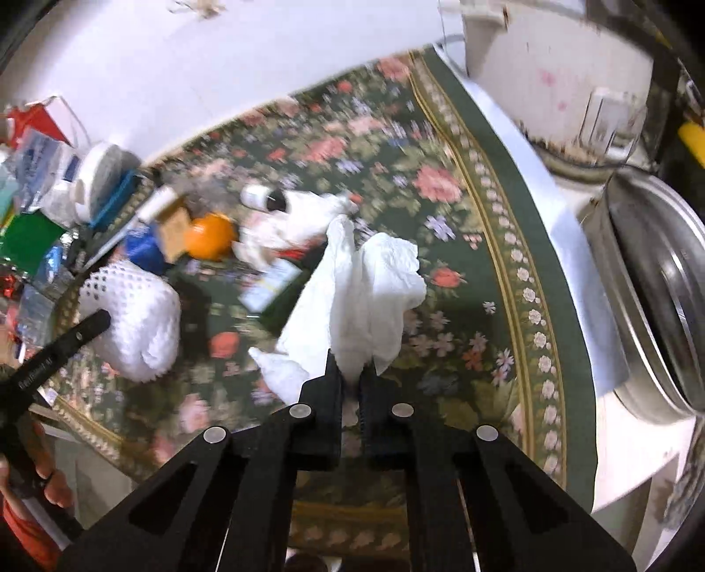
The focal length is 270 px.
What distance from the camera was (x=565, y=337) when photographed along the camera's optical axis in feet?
0.470

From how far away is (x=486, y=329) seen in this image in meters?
0.165

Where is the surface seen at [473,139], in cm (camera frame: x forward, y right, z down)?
(22.5, 13.0, -15.6)

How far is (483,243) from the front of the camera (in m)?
0.195

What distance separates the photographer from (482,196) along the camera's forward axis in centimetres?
21.7

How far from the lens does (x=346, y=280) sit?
0.113 meters

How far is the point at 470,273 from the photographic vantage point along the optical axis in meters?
0.186

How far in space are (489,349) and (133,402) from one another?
0.339 m

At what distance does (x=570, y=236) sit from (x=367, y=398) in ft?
0.687

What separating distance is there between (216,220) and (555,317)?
11.81 inches

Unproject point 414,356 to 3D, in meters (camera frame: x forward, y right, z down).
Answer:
(0.169, 0.044, 0.044)

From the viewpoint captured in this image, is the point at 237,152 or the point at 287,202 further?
the point at 237,152

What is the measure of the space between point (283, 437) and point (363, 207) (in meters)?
0.215

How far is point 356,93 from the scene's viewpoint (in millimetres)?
343

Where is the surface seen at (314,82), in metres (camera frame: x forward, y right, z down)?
(0.336, -0.054, -0.336)

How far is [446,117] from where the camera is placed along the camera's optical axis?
23.9 cm

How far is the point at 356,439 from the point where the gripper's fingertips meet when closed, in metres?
0.063

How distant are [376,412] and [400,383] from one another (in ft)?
0.298

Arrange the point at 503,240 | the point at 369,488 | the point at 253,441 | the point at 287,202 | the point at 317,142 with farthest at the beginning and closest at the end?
1. the point at 317,142
2. the point at 287,202
3. the point at 503,240
4. the point at 369,488
5. the point at 253,441

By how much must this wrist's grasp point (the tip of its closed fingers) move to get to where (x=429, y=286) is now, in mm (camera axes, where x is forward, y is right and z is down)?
(60, 59, -39)

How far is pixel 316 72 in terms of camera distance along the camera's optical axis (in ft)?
1.051

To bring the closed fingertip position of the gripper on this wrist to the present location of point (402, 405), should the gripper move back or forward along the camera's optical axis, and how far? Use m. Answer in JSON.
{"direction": "back", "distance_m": 0.051}

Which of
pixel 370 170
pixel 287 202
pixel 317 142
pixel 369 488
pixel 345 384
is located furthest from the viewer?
pixel 317 142

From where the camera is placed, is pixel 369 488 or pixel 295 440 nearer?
pixel 295 440

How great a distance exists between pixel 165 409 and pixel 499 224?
0.346 meters

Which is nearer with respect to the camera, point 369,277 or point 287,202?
point 369,277

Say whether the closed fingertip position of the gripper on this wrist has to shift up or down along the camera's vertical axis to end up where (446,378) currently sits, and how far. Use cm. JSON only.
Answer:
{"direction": "down", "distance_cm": 2.0}
